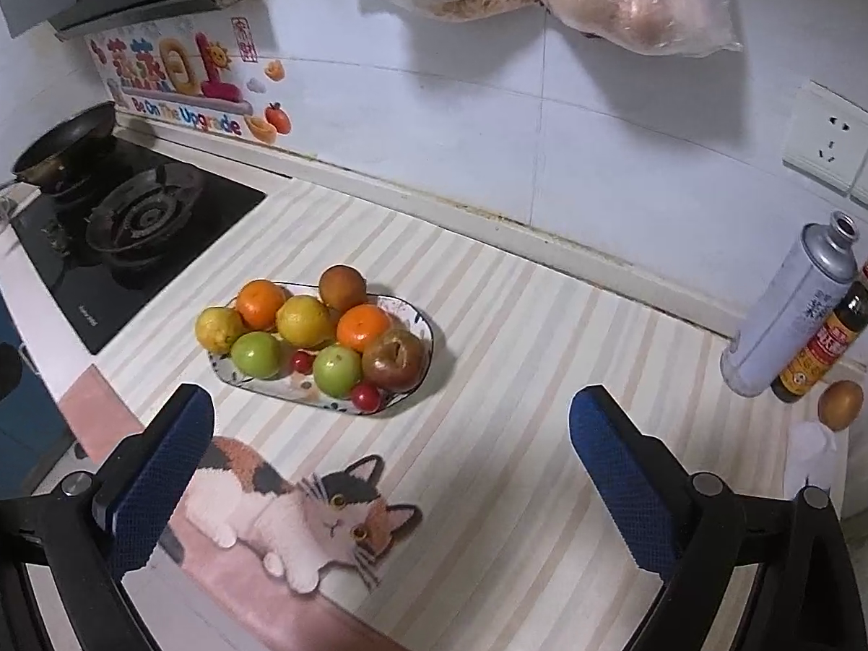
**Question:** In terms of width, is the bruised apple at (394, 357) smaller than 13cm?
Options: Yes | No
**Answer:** Yes

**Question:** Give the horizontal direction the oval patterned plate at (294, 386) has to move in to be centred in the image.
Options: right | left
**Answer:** right

